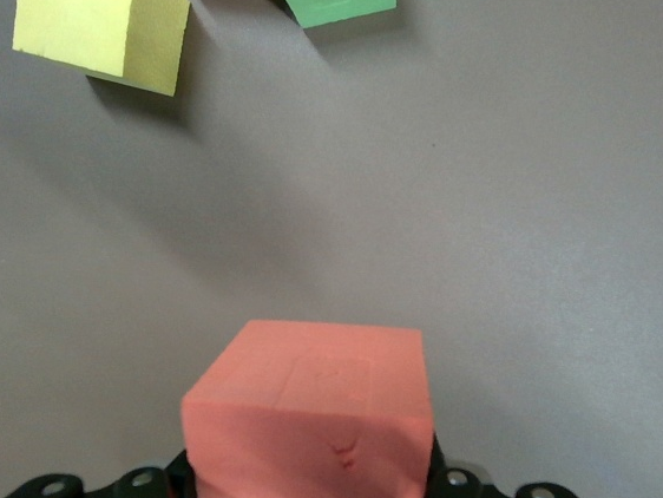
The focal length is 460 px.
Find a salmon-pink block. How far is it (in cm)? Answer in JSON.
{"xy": [308, 420], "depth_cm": 11.0}
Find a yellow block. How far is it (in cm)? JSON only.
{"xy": [117, 33], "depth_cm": 23.9}
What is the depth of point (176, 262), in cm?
32.6
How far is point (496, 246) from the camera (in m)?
0.31
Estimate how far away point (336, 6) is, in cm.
26.4
